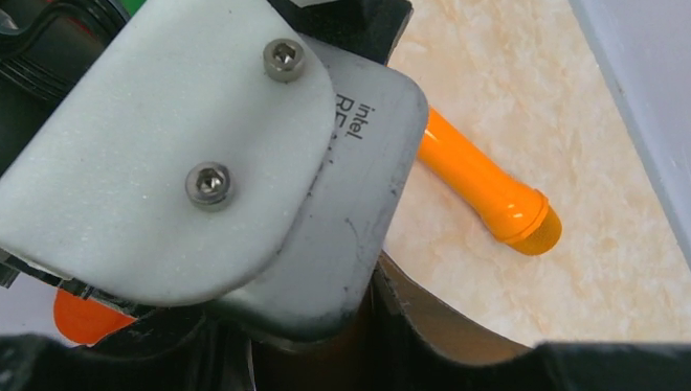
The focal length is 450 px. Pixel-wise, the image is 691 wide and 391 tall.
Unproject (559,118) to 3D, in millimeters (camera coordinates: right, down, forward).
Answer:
(189, -69, 408)

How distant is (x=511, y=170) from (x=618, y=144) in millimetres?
129

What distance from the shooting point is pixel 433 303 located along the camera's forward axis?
0.312 feet

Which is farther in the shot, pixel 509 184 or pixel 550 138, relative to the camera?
pixel 550 138

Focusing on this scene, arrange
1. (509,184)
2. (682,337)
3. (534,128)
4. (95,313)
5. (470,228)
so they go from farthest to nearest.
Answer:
(682,337)
(534,128)
(470,228)
(509,184)
(95,313)

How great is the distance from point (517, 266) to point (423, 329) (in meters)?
0.341

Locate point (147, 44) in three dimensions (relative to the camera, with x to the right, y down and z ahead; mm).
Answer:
(-25, -19, 54)

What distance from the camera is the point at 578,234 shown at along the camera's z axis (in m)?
0.418

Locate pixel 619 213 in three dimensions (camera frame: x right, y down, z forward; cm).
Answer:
(25.7, 1.7, 43.7)

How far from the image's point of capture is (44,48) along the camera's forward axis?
99 mm

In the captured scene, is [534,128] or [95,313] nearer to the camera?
[95,313]

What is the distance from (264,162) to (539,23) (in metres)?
0.415

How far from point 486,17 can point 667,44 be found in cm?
16.2

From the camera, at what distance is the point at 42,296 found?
25.6 cm

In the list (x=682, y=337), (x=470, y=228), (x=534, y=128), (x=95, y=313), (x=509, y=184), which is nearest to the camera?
(x=95, y=313)

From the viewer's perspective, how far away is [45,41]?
100mm

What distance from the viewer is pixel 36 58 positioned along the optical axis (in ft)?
0.319

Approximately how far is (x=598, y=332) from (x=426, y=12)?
32.8 centimetres

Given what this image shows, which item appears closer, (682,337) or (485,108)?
(485,108)

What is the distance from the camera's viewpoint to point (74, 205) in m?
0.048

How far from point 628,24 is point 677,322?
0.299m

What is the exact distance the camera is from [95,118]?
5.1 centimetres

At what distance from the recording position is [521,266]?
0.393 meters
